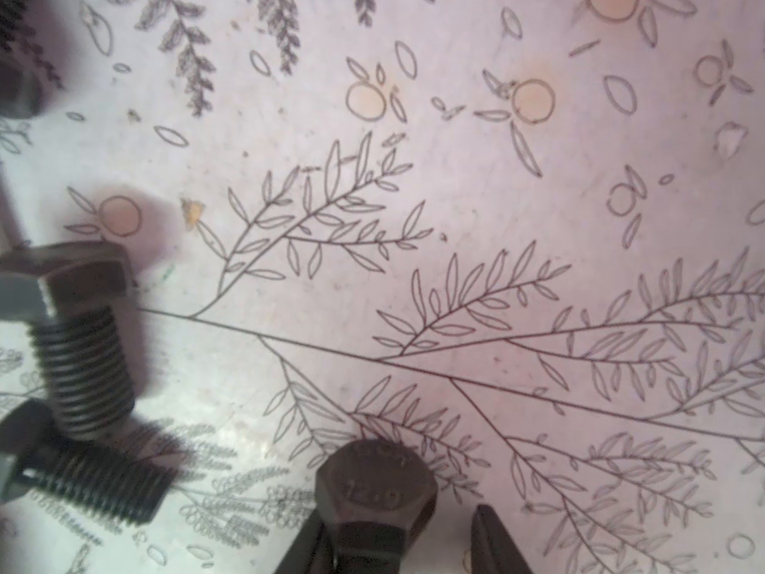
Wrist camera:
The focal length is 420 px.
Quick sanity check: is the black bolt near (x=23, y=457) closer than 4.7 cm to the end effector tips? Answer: no
